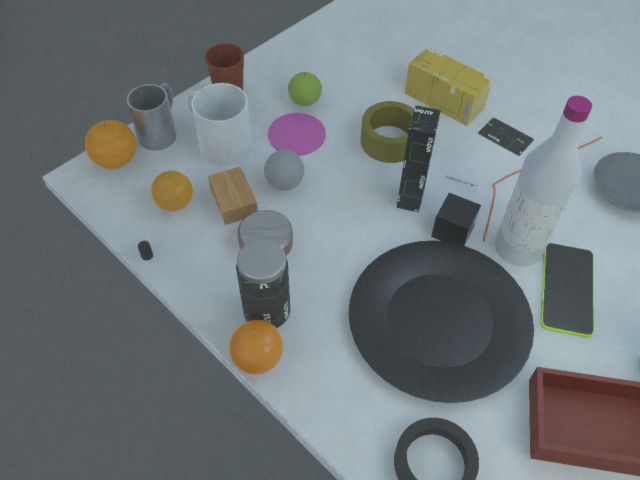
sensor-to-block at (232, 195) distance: 1082 millimetres
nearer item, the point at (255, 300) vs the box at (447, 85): The point at (255, 300)
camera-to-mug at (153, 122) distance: 1130 millimetres
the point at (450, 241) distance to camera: 1064 millimetres
